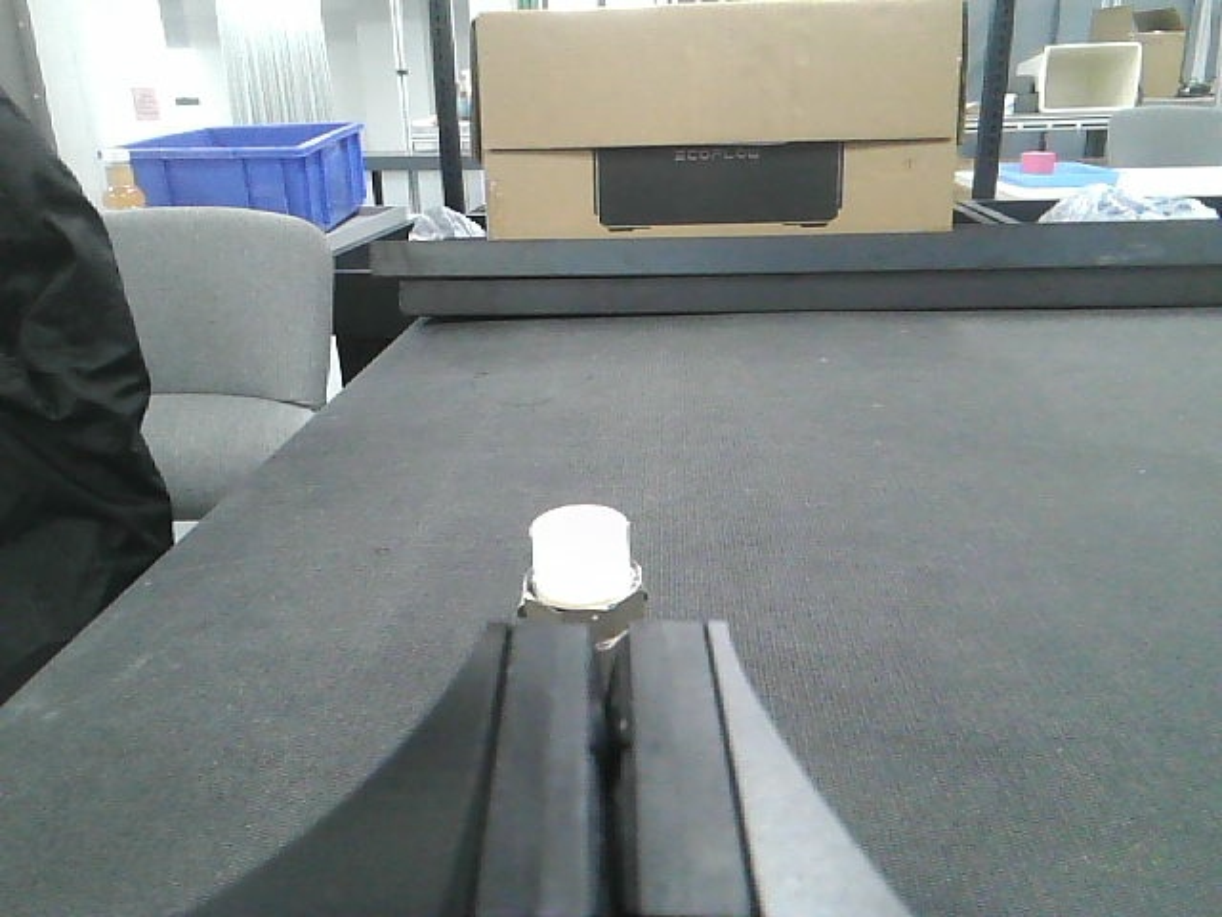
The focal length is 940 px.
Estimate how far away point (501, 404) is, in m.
0.72
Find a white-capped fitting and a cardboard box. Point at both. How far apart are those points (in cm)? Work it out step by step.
White-capped fitting: pixel (583, 568), depth ≈ 29.0 cm
Cardboard box: pixel (694, 119), depth ≈ 92.4 cm
Difference across the image ≈ 35.4 cm
Depth difference = 92.4 - 29.0 = 63.4 cm
Total distance = √(difference across the image² + depth difference²) = √(35.4² + 63.4²) = 72.6 cm
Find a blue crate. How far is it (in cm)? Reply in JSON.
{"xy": [302, 170], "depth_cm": 152.5}
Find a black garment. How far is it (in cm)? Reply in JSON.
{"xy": [83, 488], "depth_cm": 70.3}
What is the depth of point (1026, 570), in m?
0.45
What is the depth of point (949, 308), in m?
0.95
